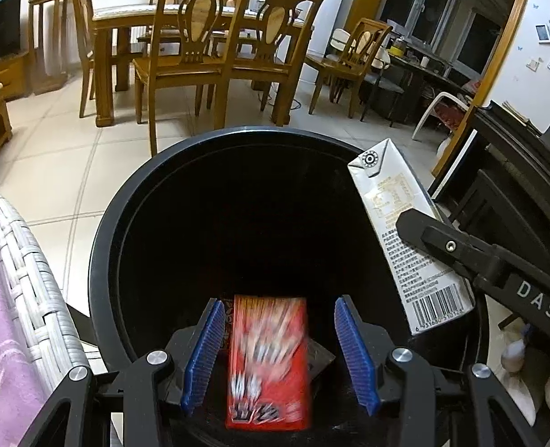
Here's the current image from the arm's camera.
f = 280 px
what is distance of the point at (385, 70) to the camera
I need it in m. 2.46 metres
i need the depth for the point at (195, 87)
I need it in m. 2.29 metres
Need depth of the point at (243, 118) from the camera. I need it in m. 2.03 metres
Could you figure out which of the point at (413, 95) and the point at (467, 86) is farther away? the point at (467, 86)
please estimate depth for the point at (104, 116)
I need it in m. 1.59 metres
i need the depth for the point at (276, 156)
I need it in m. 0.27 metres
